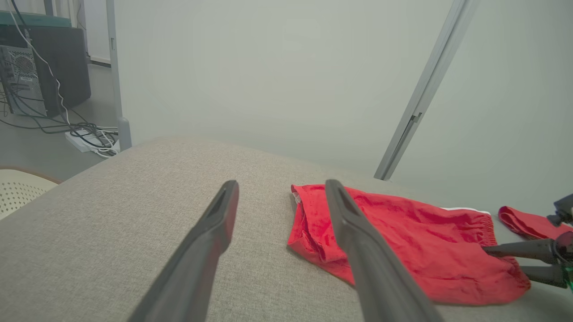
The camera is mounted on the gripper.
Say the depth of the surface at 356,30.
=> 60.4 cm
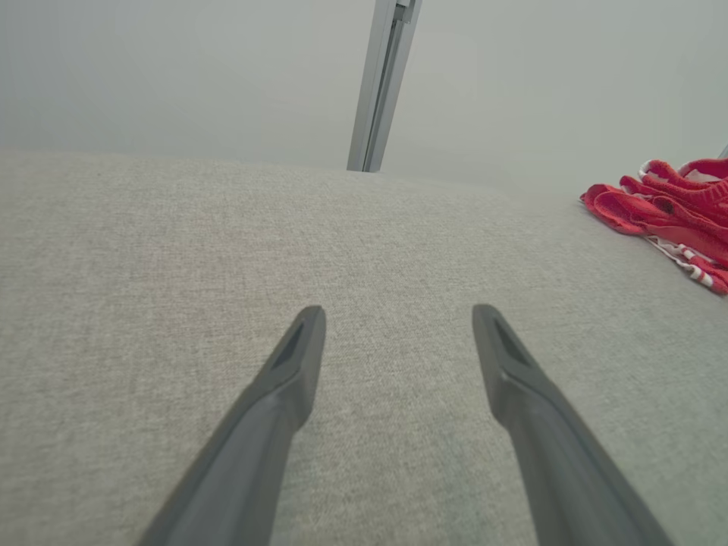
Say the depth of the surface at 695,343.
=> 20.1 cm
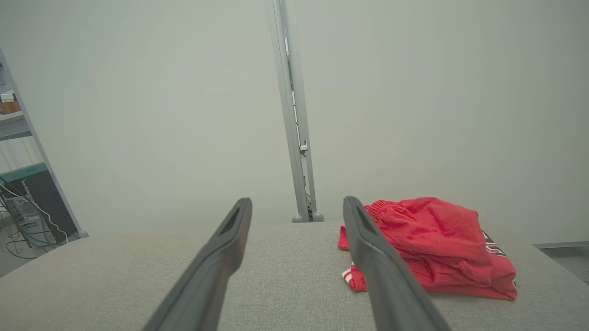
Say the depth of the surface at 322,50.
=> 63.2 cm
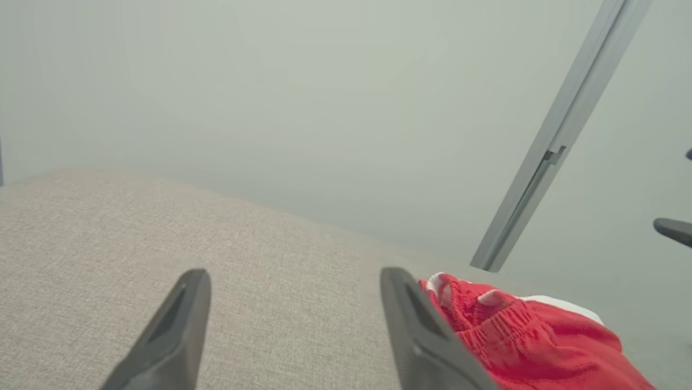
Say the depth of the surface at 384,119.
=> 73.8 cm
